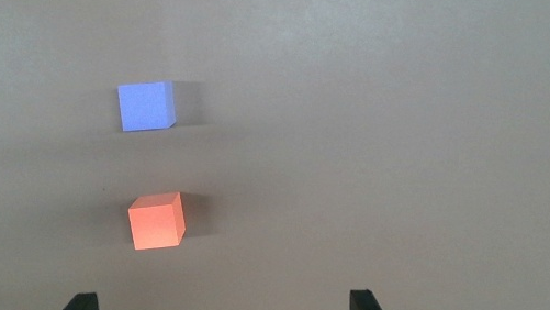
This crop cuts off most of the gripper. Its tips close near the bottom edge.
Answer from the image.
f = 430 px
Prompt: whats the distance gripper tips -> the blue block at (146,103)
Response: Approximately 420 mm.

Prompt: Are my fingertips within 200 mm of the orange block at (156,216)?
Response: No.

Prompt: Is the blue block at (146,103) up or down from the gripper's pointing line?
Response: Up.

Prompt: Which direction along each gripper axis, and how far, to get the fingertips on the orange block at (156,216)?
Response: Left by 117 mm; down by 87 mm; forward by 410 mm.

